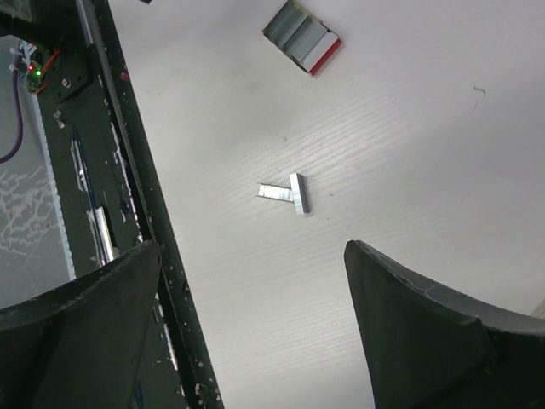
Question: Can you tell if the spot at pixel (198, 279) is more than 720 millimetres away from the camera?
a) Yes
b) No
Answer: b

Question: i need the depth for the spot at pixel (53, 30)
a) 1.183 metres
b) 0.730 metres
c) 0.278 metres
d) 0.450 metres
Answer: d

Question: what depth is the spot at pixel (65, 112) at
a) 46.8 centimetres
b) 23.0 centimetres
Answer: a

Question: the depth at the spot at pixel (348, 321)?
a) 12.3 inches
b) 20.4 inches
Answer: a

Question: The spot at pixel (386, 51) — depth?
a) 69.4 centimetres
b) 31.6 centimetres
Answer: b

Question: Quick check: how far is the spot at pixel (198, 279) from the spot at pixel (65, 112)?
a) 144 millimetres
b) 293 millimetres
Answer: b

